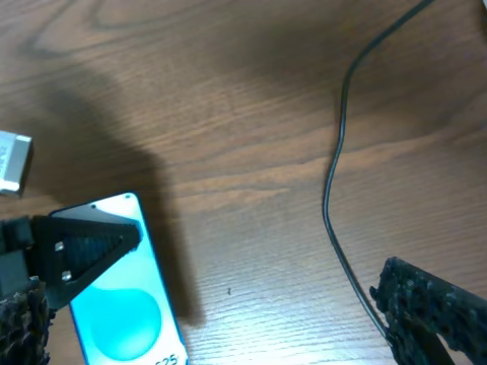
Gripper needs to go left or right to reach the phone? left
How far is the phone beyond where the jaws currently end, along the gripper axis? 12.5 centimeters
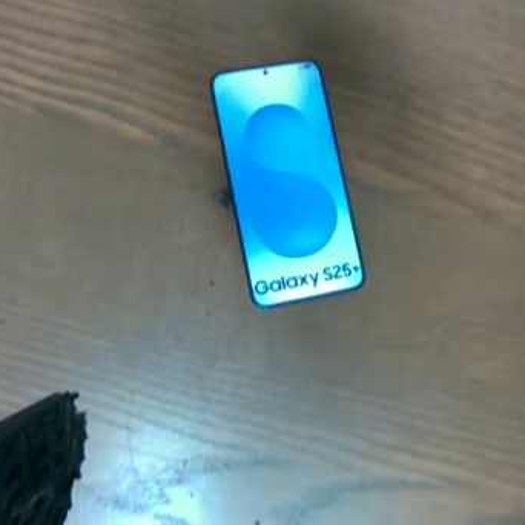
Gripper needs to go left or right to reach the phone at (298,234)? left
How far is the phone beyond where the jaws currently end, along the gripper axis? 22.3 centimeters
